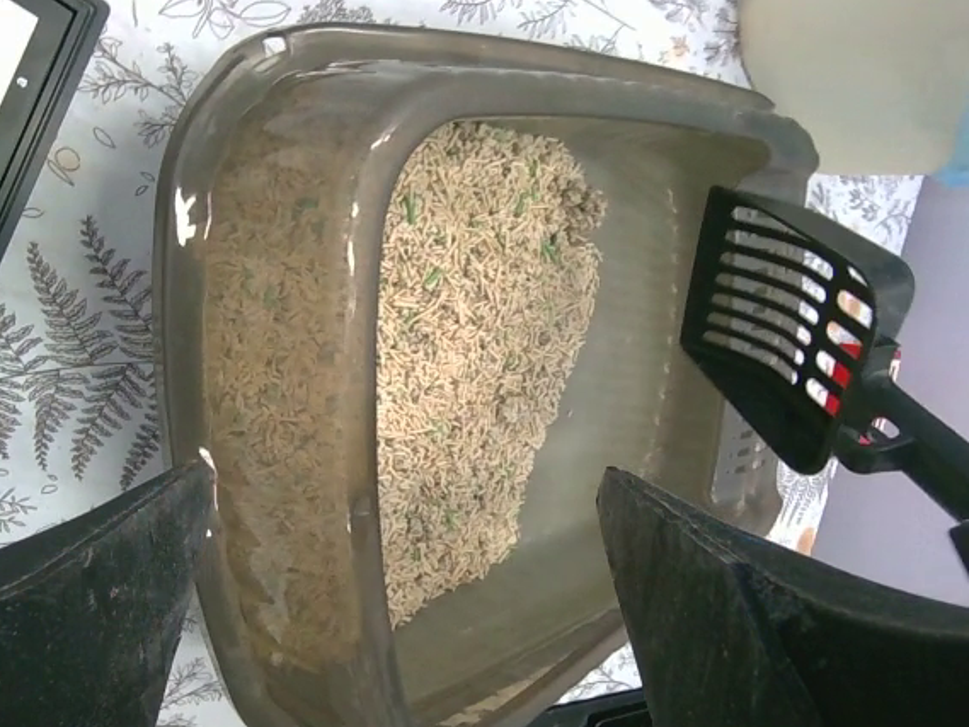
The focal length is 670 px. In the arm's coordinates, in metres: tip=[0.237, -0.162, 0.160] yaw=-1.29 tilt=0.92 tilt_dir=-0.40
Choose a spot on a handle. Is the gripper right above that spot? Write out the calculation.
Handle: pixel (925, 450)
Where the gripper would land: (371, 471)
Error right in the picture ≈ 0.184 m
Error up in the picture ≈ -0.012 m (as if seen from straight overhead; perspective puts the point's pixel above the landing spot)
Picture right, in the arm's axes = (cos(yaw), sin(yaw)) = (cos(-1.29), sin(-1.29)) = (0.277, -0.961)
Picture up, in the arm's axes = (-sin(yaw), cos(yaw)) = (0.961, 0.277)
Move = error right * picture right + error up * picture up = 0.184 * (0.277, -0.961) + (-0.012) * (0.961, 0.277) = (0.039, -0.180) m
Goal = tip + move = (0.237, -0.162) + (0.039, -0.180) = (0.276, -0.342) m
Length of the move = sqrt(0.039^2 + (-0.180)^2) = 0.184 m
Lined up (within 0.02 m)? 0.184 >= 0.02, so no
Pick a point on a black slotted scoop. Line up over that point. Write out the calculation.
Black slotted scoop: pixel (796, 305)
Where the gripper would land: (371, 471)
Error right in the picture ≈ 0.224 m
Error up in the picture ≈ 0.032 m
Picture right, in the arm's axes = (cos(yaw), sin(yaw)) = (cos(-1.29), sin(-1.29)) = (0.277, -0.961)
Picture up, in the arm's axes = (-sin(yaw), cos(yaw)) = (0.961, 0.277)
Move = error right * picture right + error up * picture up = 0.224 * (0.277, -0.961) + 0.032 * (0.961, 0.277) = (0.093, -0.206) m
Goal = tip + move = (0.237, -0.162) + (0.093, -0.206) = (0.330, -0.368) m
Length of the move = sqrt(0.093^2 + (-0.206)^2) = 0.226 m
Lined up already (within 0.02 m)? 0.226 >= 0.02, so no
